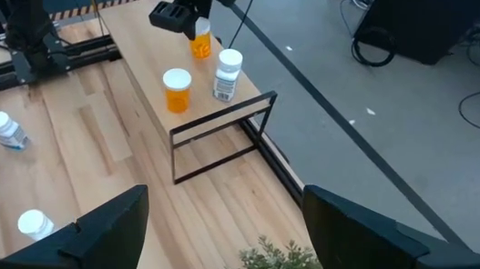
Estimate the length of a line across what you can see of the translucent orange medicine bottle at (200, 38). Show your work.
Physical size ~ 7.5 cm
Opposite edges: (200, 17), (200, 58)
Size in the image = 58 - 17 = 41 px
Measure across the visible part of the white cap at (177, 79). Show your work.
Physical size ~ 4.4 cm
Opposite edges: (163, 79), (190, 79)
Size in the image = 190 - 163 = 27 px
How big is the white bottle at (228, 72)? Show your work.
Physical size ~ 9.1 cm
Opposite edges: (223, 101), (232, 49)
Size in the image = sqrt((232 - 223)**2 + (101 - 49)**2) = 53 px
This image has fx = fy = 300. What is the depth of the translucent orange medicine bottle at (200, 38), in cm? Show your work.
Distance = focal length * physical size / size in the image = 300 * 7.5 / 41 = 54.9 cm
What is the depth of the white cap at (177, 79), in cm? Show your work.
Distance = focal length * physical size / size in the image = 300 * 4.4 / 27 = 48.9 cm
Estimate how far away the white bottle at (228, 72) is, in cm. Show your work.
Distance = focal length * physical size / size in the image = 300 * 9.1 / 53 = 51.5 cm
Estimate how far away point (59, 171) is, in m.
0.607
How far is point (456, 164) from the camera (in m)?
1.709
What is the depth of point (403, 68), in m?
2.131
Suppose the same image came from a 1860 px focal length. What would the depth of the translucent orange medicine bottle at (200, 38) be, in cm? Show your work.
Distance = focal length * physical size / size in the image = 1860 * 7.5 / 41 = 340.2 cm
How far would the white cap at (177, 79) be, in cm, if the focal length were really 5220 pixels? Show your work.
Distance = focal length * physical size / size in the image = 5220 * 4.4 / 27 = 850.7 cm
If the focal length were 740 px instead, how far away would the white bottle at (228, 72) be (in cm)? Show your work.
Distance = focal length * physical size / size in the image = 740 * 9.1 / 53 = 127.1 cm
